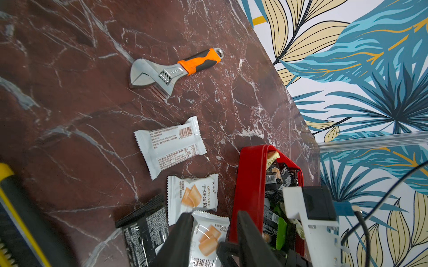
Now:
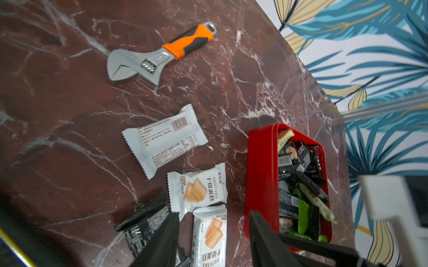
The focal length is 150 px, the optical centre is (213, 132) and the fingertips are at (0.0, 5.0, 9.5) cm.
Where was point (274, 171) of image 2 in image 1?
[261, 187]
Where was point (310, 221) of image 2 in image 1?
[287, 238]
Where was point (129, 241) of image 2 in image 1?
[128, 238]
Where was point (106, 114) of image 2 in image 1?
[122, 114]
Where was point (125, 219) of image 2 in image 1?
[125, 215]
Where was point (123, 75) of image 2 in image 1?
[143, 82]
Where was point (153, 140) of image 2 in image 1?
[161, 144]
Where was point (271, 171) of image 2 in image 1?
[258, 186]
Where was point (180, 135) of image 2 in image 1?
[184, 143]
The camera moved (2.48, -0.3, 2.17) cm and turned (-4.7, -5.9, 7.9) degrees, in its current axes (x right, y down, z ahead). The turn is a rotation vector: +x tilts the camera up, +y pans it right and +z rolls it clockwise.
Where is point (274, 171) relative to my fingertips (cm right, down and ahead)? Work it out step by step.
Match in image 1: (261, 187)
Lens distortion: small
Without the rotation = (261, 187) rotated by (4.7, 5.9, -7.9) degrees = (284, 167)
Disparity in x = 284 - 274 = 10 px
Pixels from centre = 284 - 213 = 71 px
Depth = (focal length × move right - pixels from centre × move ahead) / disparity = (150 × 2.48 - 71 × 2.17) / 10 = (372 - 154.07) / 10 = 217.93 / 10 = 21.8 cm
Right of the camera ≈ 8.8 cm
Down from the camera ≈ 5.3 cm
Offset = (right, down, depth) - fingertips = (8.8, 5.3, 21.8) - (0.0, 5.0, 9.5) = (8.8, 0.3, 12.3) cm
If I closed now, would that point be between the fingertips? no
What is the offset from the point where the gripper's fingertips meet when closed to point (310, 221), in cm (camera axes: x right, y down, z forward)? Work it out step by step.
Match in image 1: (287, 238)
Lens distortion: small
Without the rotation = (287, 238) rotated by (4.7, 5.9, -7.9) degrees = (316, 214)
Disparity in y = 214 - 221 = -7 px, too small to triangulate
Estimated depth ≈ 26.6 cm
Right of the camera ≈ 17.3 cm
Down from the camera ≈ 14.8 cm
Offset = (right, down, depth) - fingertips = (17.3, 14.8, 26.6) - (0.0, 5.0, 9.5) = (17.3, 9.8, 17.1) cm
If I closed now, would that point be between the fingertips? no
